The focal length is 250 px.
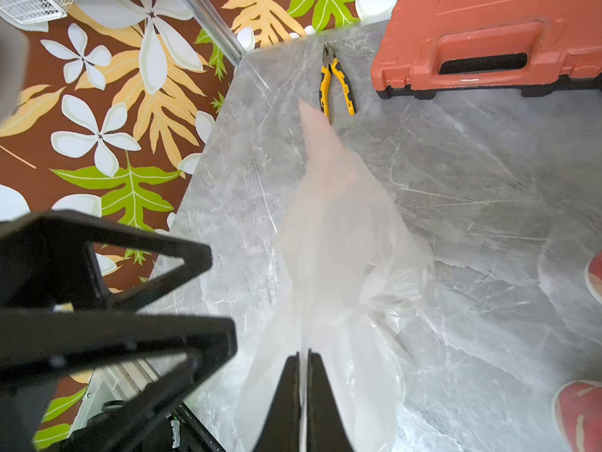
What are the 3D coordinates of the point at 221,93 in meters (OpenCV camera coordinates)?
(-0.224, -0.348, 0.710)

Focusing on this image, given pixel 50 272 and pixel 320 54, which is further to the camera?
pixel 320 54

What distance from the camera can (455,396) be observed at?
259 millimetres

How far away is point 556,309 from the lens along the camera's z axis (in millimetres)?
243

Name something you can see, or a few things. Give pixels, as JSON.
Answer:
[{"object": "bag", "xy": [342, 243]}]

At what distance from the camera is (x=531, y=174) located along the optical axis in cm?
28.4

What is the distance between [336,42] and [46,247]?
55.1cm

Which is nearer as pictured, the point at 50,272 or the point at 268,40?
the point at 50,272

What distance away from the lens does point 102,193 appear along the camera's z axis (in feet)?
1.720

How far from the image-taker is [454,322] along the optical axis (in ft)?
0.910

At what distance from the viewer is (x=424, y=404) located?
0.884 ft

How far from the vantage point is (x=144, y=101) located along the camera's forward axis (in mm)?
557

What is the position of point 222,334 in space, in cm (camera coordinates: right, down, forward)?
(-2.7, 3.5, 8.6)

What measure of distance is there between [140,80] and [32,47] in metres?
0.167

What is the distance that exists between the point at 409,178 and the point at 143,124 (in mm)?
568

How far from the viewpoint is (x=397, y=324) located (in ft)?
0.993

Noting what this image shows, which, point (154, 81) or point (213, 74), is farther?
point (213, 74)

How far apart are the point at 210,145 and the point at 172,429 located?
0.534 meters
